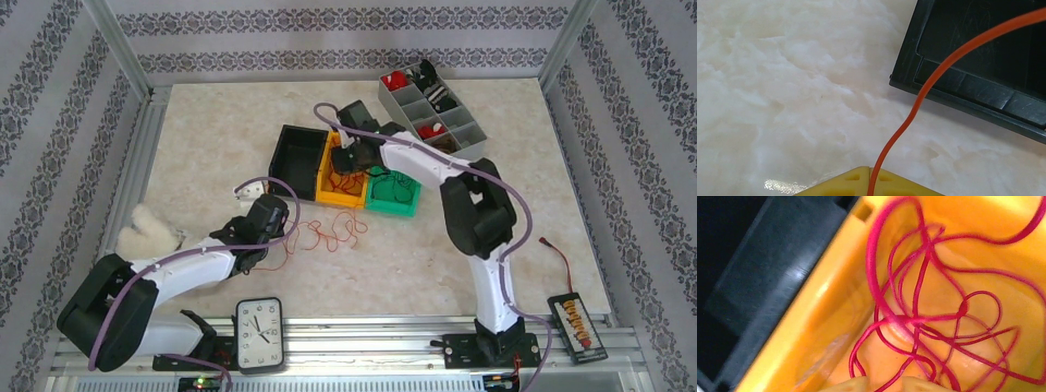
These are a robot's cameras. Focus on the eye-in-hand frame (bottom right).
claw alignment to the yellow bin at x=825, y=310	left: 2.3 cm, up: 3.0 cm
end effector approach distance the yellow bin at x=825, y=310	1.1 cm
